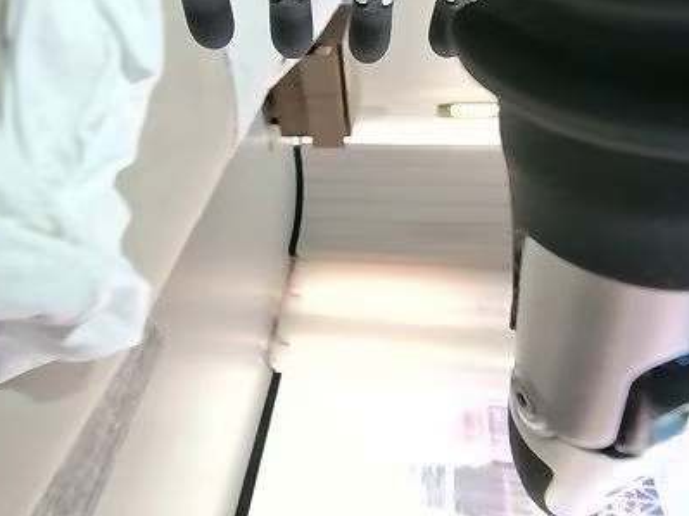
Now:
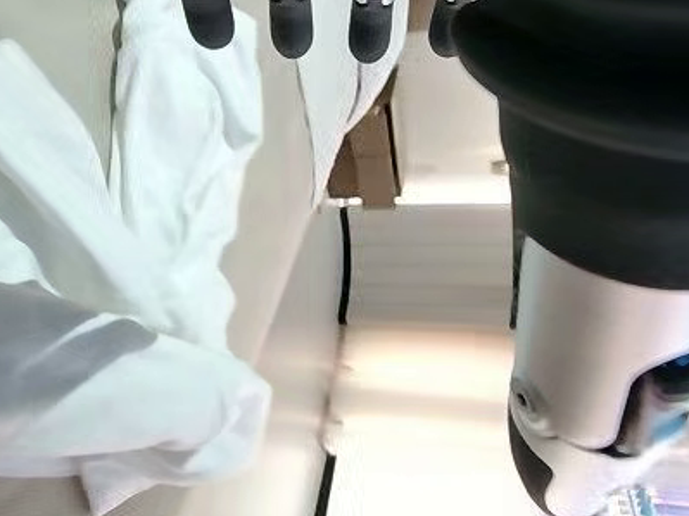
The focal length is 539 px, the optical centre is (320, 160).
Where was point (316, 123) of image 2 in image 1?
[239, 64]
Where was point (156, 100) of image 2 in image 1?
[46, 38]
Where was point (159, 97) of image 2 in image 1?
[49, 35]
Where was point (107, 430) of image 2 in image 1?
out of view
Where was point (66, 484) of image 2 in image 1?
out of view
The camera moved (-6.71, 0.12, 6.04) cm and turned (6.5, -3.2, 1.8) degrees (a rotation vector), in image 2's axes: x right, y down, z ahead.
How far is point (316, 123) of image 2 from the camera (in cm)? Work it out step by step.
In image 1: (239, 64)
Lens distortion: small
With the camera's turn undone = (239, 64) rotated by (-6.5, 3.2, -1.8) degrees = (268, 129)
Shift in x = 268 - 316 = -48 px
Pixels from centre = 268 - 320 = -52 px
Depth = (focal length * move right - pixels from centre * move ahead) / shift = (539 * (-6.71) - (-52) * 6.04) / (-48) = (-3616.69 - (-314.08)) / (-48) = -3302.61 / (-48) = 68.8 cm
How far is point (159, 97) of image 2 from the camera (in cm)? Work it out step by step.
In image 1: (49, 35)
Lens distortion: small
With the camera's turn undone = (49, 35) rotated by (-6.5, 3.2, -1.8) degrees = (88, 108)
Shift in x = 88 - 159 = -71 px
Pixels from centre = 88 - 320 = -232 px
Depth = (focal length * move right - pixels from centre * move ahead) / shift = (539 * (-6.71) - (-232) * 6.04) / (-71) = (-3616.69 - (-1401.28)) / (-71) = -2215.41 / (-71) = 31.2 cm
